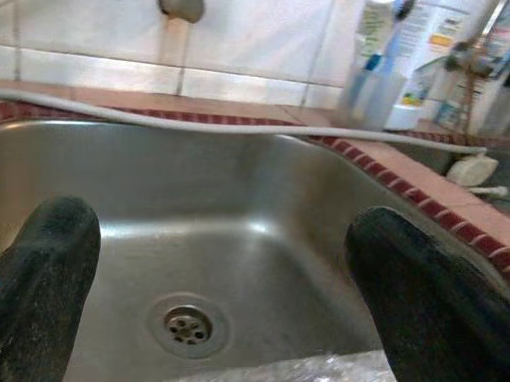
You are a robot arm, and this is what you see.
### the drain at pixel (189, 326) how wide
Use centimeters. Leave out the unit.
8.3

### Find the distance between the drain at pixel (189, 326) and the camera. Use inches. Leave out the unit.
16.3

